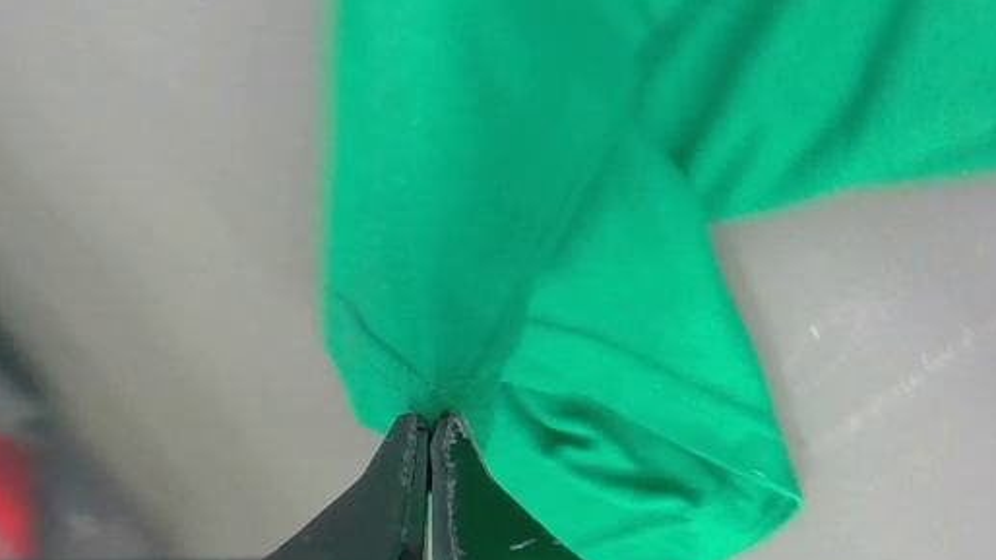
Along the gripper's forward direction, how far do the fingertips have left to the cloth seen at (595, 64)? Roughly is fine. Don't use digits.
twelve centimetres
Tell me the sideways distance I'd have to cover to line up with the cloth seen at (595, 64). Roughly is fine. Don't use digits.
right: five centimetres
